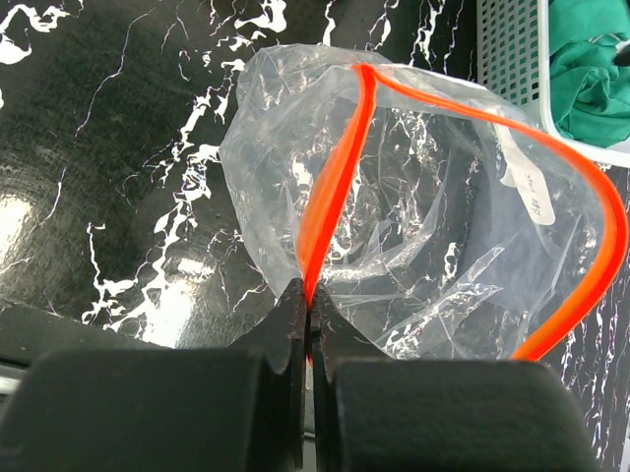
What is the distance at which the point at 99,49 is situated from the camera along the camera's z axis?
26.4 cm

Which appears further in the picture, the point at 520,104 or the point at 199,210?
the point at 520,104

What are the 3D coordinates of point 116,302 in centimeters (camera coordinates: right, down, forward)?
(-14.1, 4.4, 26.9)

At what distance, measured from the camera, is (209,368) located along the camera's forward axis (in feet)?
0.113

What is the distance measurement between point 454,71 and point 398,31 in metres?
0.093

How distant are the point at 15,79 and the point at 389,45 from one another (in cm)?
32.9

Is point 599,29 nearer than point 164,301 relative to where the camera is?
No

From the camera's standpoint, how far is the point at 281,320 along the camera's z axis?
106 mm

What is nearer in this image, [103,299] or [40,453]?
[40,453]

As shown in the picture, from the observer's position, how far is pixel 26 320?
242 millimetres

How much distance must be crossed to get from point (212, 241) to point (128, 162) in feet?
0.272

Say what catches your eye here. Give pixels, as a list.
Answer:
- zip-top bag [443,247]

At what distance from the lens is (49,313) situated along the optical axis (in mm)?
248

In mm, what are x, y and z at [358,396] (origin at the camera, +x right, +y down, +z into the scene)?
(4, 14, 35)

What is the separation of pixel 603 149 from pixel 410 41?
0.249m

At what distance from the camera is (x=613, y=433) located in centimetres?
67.1

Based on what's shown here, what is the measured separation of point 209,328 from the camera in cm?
30.3

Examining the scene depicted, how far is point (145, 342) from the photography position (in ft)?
0.913
